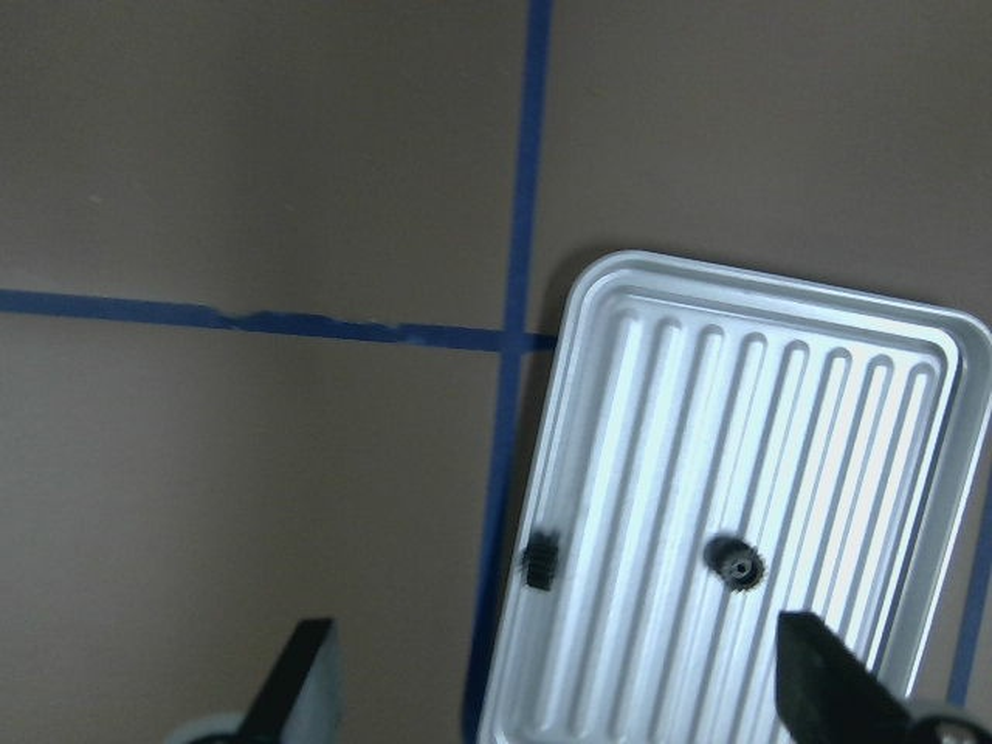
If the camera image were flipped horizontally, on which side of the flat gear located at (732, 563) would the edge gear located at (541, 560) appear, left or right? right
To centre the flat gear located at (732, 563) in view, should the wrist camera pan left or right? right
